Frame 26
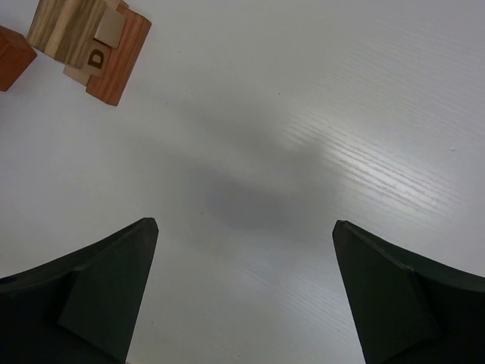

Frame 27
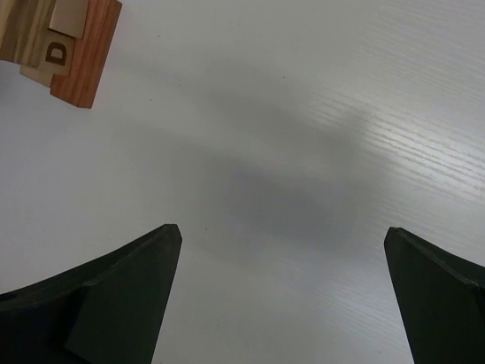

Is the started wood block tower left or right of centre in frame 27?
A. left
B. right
A

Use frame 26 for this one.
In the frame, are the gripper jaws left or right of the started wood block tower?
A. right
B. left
A

